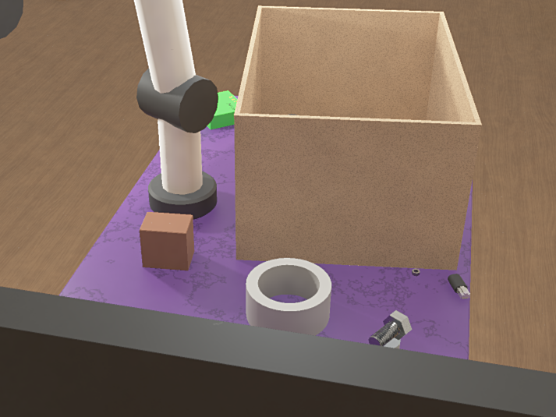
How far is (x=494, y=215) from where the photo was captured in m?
2.504

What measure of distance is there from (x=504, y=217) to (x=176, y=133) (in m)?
1.597

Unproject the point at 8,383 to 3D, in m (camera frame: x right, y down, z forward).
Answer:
(-0.096, 0.063, 0.291)

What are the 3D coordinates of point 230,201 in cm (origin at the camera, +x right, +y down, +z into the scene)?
(-7.3, -1.1, 124.3)

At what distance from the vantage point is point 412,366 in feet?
0.866

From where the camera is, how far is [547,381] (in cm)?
26.0

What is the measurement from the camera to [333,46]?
135.9 centimetres

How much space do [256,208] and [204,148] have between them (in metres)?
0.340

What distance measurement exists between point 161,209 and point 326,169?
28.5 centimetres

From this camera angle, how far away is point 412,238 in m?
1.083

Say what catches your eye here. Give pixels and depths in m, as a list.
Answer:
- plug (458, 286): 1.059 m
- box (167, 241): 1.071 m
- bolt (391, 329): 0.827 m

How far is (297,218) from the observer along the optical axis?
1.076 meters

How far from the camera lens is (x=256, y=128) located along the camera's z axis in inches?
39.64

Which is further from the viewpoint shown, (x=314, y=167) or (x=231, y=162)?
(x=231, y=162)

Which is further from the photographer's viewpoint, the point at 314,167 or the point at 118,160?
the point at 118,160

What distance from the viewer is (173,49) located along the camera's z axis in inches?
41.75

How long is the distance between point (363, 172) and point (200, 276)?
25.7 cm

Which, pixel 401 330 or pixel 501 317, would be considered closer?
pixel 401 330
